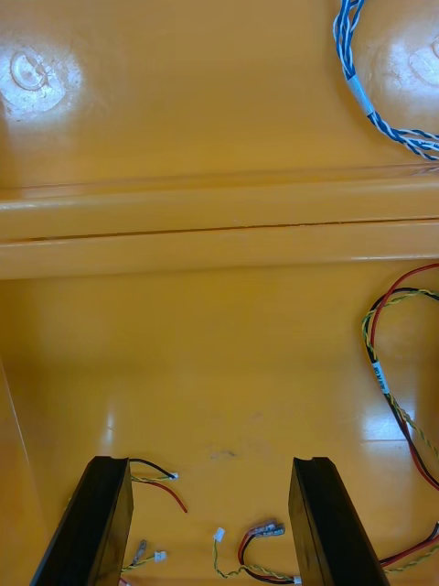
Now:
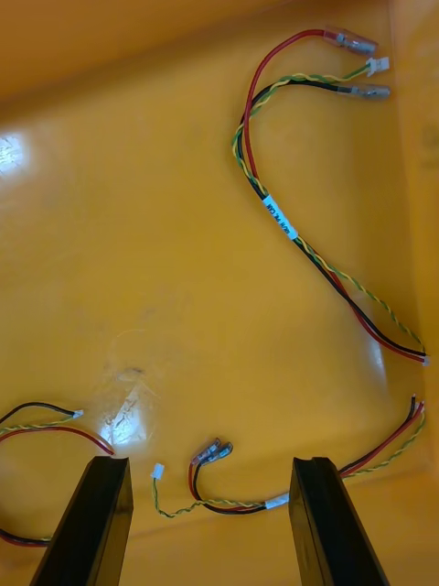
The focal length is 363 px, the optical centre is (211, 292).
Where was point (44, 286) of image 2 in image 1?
[186, 380]
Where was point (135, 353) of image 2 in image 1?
[236, 443]
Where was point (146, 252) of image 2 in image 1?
[272, 375]
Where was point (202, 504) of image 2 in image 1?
[245, 568]
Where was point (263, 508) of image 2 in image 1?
[291, 582]
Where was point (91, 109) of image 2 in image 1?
[269, 274]
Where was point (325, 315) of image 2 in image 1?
[388, 448]
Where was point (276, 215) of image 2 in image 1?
[379, 375]
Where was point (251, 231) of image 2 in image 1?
[354, 379]
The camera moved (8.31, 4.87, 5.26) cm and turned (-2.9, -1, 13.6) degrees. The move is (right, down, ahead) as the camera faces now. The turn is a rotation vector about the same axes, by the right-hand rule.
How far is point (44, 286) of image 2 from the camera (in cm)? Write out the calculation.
Same point in image 1: (186, 380)
Lens distortion: small
Corrected for the turn = (186, 380) rotated by (2.9, 1, -13.6) degrees = (212, 363)
Disparity in x = 212 - 44 = 168 px
Pixels from centre = 212 - 211 = 1 px
Depth = (focal length · move right - pixels from centre · move ahead) / disparity = (363 · 8.31 - 1 · 5.26) / 168 = (3016.53 - 5.26) / 168 = 3011.27 / 168 = 17.9 cm
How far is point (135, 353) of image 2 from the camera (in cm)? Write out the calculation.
Same point in image 1: (236, 443)
Lens distortion: small
Corrected for the turn = (236, 443) rotated by (2.9, 1, -13.6) degrees = (274, 412)
Disparity in x = 274 - 135 = 139 px
Pixels from centre = 274 - 211 = 63 px
Depth = (focal length · move right - pixels from centre · move ahead) / disparity = (363 · 8.31 - 63 · 5.26) / 139 = (3016.53 - 331.38) / 139 = 2685.15 / 139 = 19.3 cm
